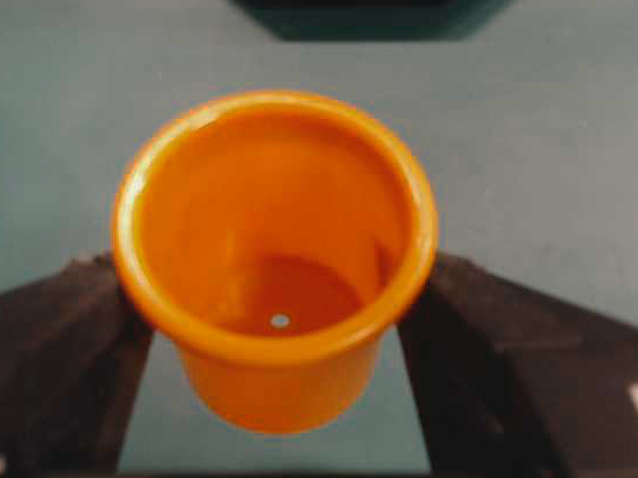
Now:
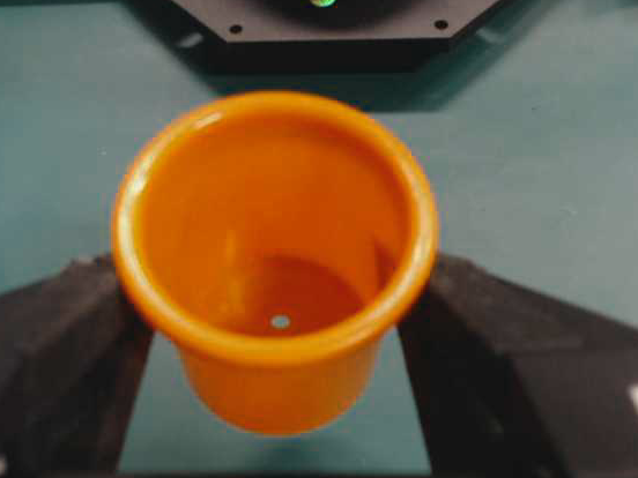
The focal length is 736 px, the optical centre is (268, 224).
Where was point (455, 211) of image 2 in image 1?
[478, 136]
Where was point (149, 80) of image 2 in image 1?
[220, 28]
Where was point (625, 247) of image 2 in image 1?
[621, 168]
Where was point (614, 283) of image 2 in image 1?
[610, 195]
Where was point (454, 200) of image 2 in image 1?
[477, 127]
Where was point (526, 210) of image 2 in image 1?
[537, 137]
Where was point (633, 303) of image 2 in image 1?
[626, 210]
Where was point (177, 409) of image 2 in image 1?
hidden
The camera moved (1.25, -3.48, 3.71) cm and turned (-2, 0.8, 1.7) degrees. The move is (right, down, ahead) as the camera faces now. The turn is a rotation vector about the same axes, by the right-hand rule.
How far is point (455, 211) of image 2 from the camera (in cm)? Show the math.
Same point in image 1: (478, 136)
Lens distortion: small
Without the rotation = (478, 136) rotated by (2, -0.8, -1.7) degrees = (465, 104)
Parallax in y = 104 - 211 = -107 px
Pixels from centre = 104 - 224 = -120 px
Depth = (focal length * move down - pixels from centre * move ahead) / parallax = (736 * (-3.48) - (-120) * 3.71) / (-107) = (-2561.28 - (-445.2)) / (-107) = -2116.08 / (-107) = 19.8 cm
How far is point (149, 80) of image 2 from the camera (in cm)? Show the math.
Same point in image 1: (220, 28)
Lens distortion: small
Without the rotation = (220, 28) rotated by (2, -0.8, -1.7) degrees = (203, 2)
Parallax in y = 2 - 80 = -78 px
Pixels from centre = 2 - 224 = -222 px
Depth = (focal length * move down - pixels from centre * move ahead) / parallax = (736 * (-3.48) - (-222) * 3.71) / (-78) = (-2561.28 - (-823.62)) / (-78) = -1737.66 / (-78) = 22.3 cm
